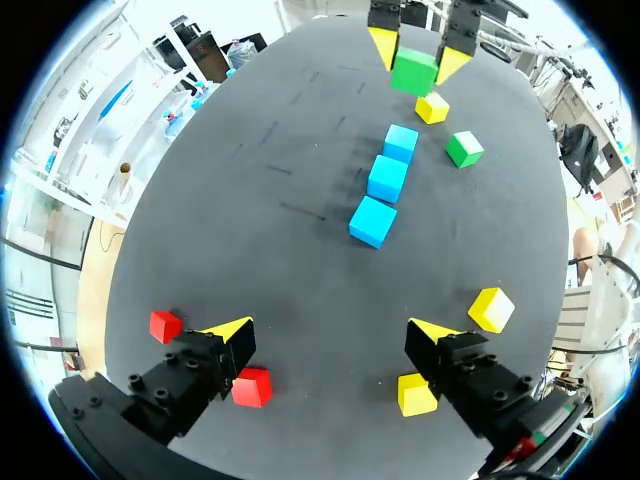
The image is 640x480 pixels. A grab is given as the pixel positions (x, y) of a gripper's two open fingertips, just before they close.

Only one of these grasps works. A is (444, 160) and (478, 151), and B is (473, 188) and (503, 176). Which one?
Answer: A

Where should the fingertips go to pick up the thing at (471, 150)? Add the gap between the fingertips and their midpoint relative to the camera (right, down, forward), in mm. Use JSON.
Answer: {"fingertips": [[445, 132], [479, 177]], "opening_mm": 70, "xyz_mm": [156, -106, 195]}

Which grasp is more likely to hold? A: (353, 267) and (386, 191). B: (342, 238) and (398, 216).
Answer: B

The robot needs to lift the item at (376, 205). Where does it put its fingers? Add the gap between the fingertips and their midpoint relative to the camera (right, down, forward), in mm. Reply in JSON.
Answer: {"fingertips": [[346, 214], [397, 240]], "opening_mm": 53, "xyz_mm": [38, -16, 187]}

